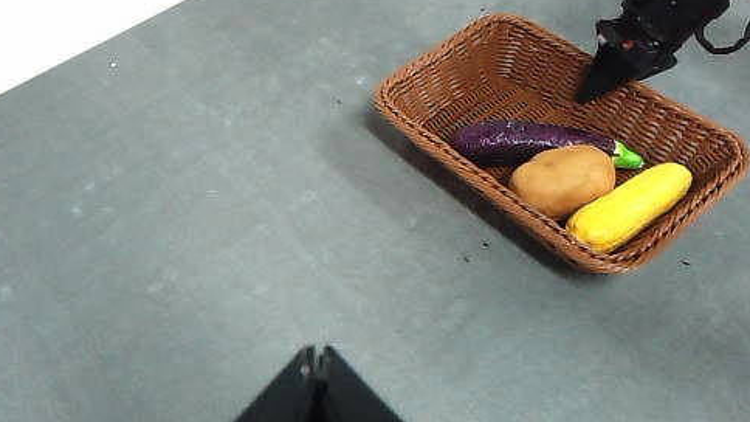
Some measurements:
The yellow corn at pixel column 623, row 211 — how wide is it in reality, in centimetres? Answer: 3.8 cm
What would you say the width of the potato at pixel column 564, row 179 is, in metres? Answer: 0.057 m
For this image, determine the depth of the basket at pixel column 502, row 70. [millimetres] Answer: 752 mm
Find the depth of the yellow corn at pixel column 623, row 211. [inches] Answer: 22.3 in
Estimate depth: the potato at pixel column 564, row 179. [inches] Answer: 23.3 in
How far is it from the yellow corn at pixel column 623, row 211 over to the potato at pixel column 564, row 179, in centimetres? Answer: 5.3 cm
